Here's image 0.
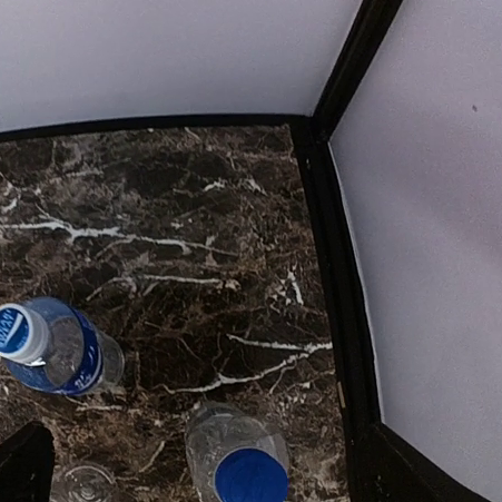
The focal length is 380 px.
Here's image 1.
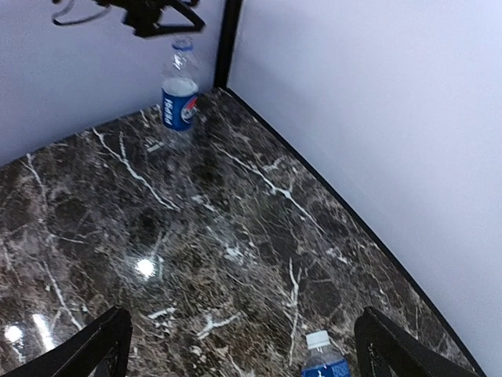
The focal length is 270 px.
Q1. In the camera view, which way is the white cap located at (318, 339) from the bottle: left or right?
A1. right

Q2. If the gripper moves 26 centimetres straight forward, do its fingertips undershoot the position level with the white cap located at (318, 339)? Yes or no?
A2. no

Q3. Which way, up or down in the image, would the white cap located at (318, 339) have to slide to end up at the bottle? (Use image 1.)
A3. up

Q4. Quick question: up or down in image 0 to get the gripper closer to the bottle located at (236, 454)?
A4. down

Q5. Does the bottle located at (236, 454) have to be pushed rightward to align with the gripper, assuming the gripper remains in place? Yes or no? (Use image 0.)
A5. no

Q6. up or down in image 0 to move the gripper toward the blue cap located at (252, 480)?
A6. down

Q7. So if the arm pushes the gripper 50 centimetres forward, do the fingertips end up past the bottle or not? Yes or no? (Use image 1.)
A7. yes

